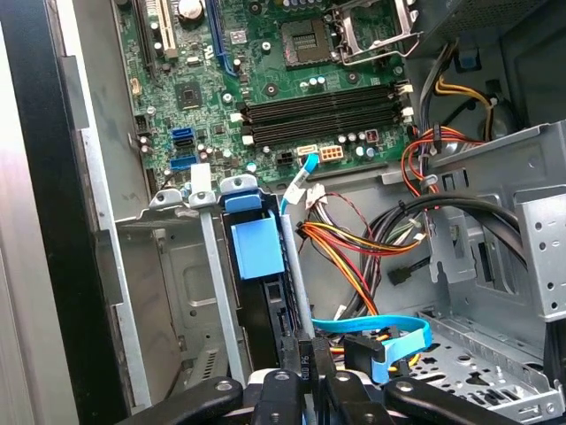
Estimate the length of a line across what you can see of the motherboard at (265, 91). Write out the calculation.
Real size ≈ 23.9 cm
Edge pixels: (132, 96), (409, 87)
Apparent size = √((409 - 132)² + (96 - 87)²) = 277 px
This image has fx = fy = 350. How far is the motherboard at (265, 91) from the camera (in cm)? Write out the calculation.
Distance from the camera = focal length × real size / apparent size = 350 × 23.9 / 277 = 30.2 cm
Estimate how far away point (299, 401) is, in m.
0.096
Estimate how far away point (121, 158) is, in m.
0.257
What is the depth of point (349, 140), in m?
0.307
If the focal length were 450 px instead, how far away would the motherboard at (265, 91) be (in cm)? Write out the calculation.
Distance from the camera = focal length × real size / apparent size = 450 × 23.9 / 277 = 38.8 cm
